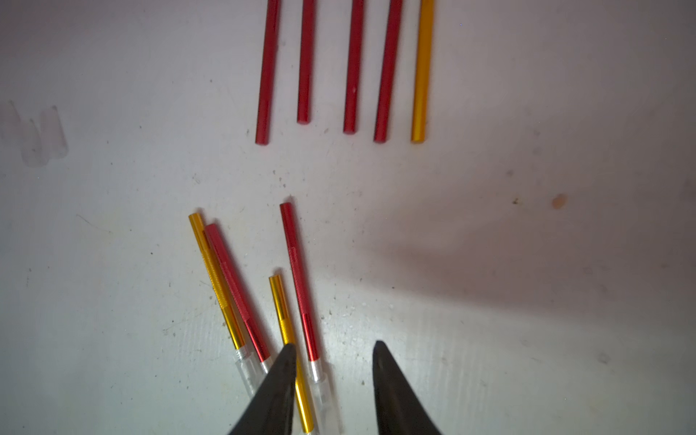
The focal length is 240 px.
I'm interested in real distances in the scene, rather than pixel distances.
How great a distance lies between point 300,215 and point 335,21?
0.384ft

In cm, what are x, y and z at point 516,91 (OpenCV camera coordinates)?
(9.7, -6.3, 13.1)

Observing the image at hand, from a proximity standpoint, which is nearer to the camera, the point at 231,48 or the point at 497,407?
the point at 497,407

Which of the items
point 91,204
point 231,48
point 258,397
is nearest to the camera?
point 258,397

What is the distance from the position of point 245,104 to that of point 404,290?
0.157 meters

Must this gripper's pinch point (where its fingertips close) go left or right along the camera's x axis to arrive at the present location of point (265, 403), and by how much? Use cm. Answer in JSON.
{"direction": "left", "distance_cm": 1.8}

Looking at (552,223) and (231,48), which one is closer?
(552,223)

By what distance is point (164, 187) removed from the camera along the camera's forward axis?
189 millimetres

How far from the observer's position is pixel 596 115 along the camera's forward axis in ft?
0.402

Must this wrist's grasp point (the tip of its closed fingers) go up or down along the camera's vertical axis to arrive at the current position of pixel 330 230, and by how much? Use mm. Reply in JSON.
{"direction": "up", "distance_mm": 43}

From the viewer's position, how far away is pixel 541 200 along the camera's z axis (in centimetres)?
12.9

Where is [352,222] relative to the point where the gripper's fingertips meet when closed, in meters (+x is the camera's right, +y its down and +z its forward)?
(0.010, -0.047, 0.059)

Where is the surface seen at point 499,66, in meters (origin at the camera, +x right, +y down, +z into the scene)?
(0.089, -0.077, 0.132)

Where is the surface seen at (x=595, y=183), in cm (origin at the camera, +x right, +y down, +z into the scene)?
(13.2, -1.6, 12.3)

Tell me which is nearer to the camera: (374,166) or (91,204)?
(374,166)

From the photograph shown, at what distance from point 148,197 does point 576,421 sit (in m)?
0.306

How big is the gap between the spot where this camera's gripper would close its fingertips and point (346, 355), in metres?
0.070

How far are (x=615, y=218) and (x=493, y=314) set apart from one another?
0.074m

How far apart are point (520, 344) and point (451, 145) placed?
109 mm

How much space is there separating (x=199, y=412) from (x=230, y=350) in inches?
2.20

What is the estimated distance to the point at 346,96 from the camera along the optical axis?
14.7 cm

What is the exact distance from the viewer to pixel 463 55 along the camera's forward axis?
137 mm

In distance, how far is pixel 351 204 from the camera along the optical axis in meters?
0.154

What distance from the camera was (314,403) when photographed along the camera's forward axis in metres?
0.159

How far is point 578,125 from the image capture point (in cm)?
12.4

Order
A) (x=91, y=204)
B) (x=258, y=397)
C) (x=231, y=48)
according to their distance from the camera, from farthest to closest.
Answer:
(x=91, y=204) > (x=231, y=48) > (x=258, y=397)

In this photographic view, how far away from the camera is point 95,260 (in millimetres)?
209
